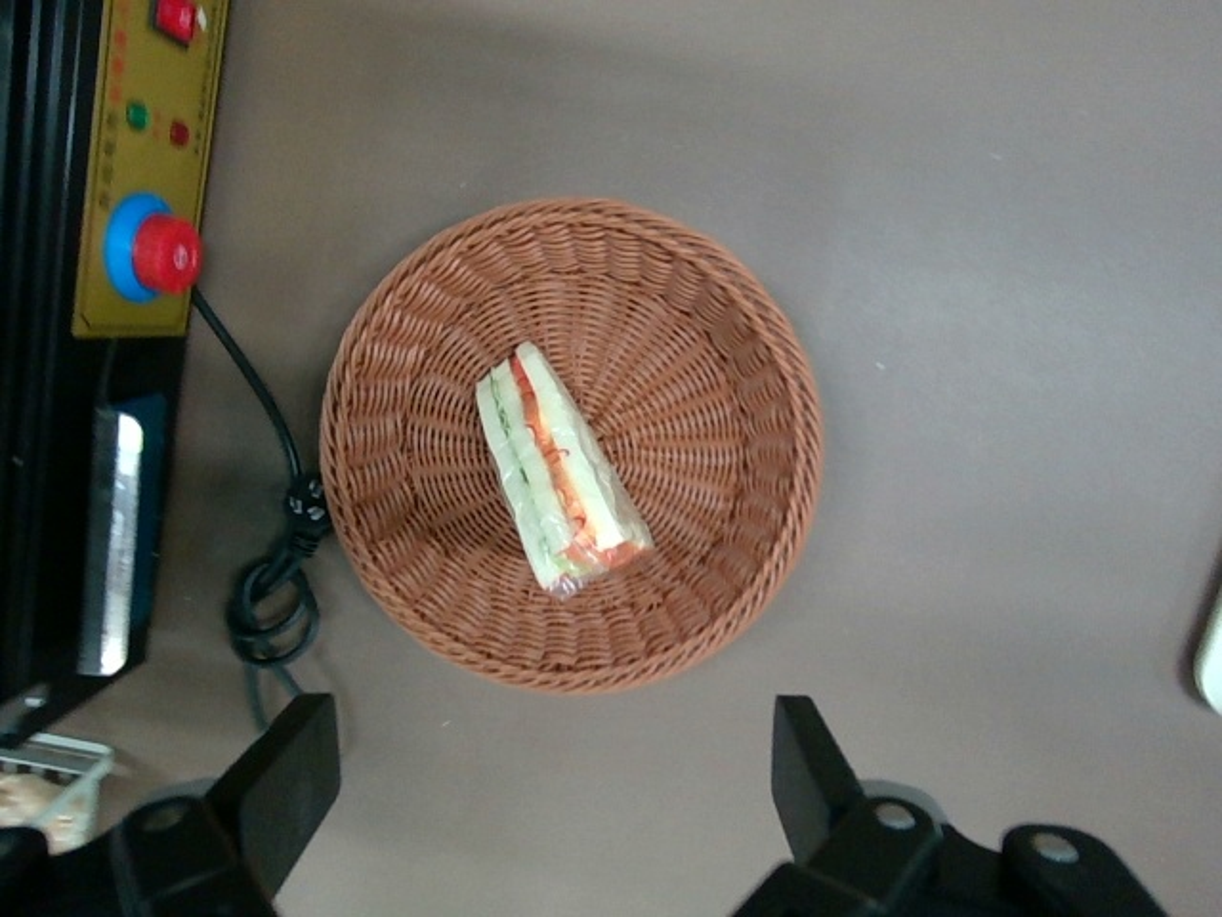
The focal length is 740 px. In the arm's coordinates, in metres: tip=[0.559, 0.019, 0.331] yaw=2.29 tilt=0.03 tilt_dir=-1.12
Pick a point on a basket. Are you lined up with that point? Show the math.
Basket: pixel (728, 344)
Spot straight below the gripper: (601, 505)
Gap right in the picture ~ 0.075 m
Gap up in the picture ~ 0.079 m
Picture right, in the arm's axes = (cos(yaw), sin(yaw)) = (cos(2.29), sin(2.29)) = (-0.659, 0.752)
Picture up, in the arm's axes = (-sin(yaw), cos(yaw)) = (-0.752, -0.659)
Move = gap right * picture right + gap up * picture up = 0.075 * (-0.659, 0.752) + 0.079 * (-0.752, -0.659) = (-0.109, 0.004) m
New position = tip + move = (0.559, 0.019) + (-0.109, 0.004) = (0.450, 0.023) m
Length of the move = sqrt((-0.109)**2 + 0.004**2) = 0.109 m
Lined up (within 0.02 m)? 0.109 >= 0.02, so no
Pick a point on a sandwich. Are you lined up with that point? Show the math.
Sandwich: pixel (560, 470)
Spot straight below the gripper: (601, 505)
Gap right in the picture ~ -0.022 m
Gap up in the picture ~ 0.015 m
Picture right, in the arm's axes = (cos(yaw), sin(yaw)) = (cos(2.29), sin(2.29)) = (-0.659, 0.752)
Picture up, in the arm's axes = (-sin(yaw), cos(yaw)) = (-0.752, -0.659)
Move = gap right * picture right + gap up * picture up = -0.022 * (-0.659, 0.752) + 0.015 * (-0.752, -0.659) = (0.003, -0.026) m
New position = tip + move = (0.559, 0.019) + (0.003, -0.026) = (0.562, -0.007) m
Length of the move = sqrt(0.003**2 + (-0.026)**2) = 0.026 m
Lined up (within 0.02 m)? 0.026 >= 0.02, so no
